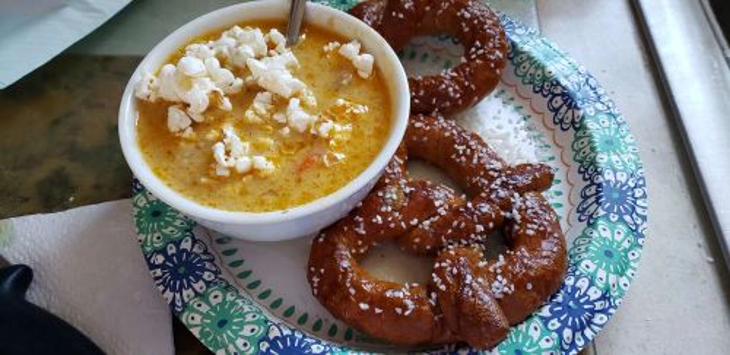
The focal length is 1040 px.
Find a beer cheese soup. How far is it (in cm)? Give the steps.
Position in the image: (263, 116)
Opposite edges: (137, 130), (389, 104)
Apparent size = √((389 - 137)² + (130 - 104)²) = 253 px
Physical size ≈ 11.9 cm
Distance = focal length · physical size / apparent size = 1040 · 11.9 / 253 = 48.9 cm
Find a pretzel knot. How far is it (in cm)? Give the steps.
Position in the image: (450, 240)
Opposite edges: (316, 295), (546, 202)
Apparent size = √((546 - 316)² + (295 - 202)²) = 248 px
Physical size ≈ 11.6 cm
Distance = focal length · physical size / apparent size = 1040 · 11.6 / 248 = 48.6 cm
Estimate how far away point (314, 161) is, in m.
0.481
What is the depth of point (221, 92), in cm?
49.1
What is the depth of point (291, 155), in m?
0.483
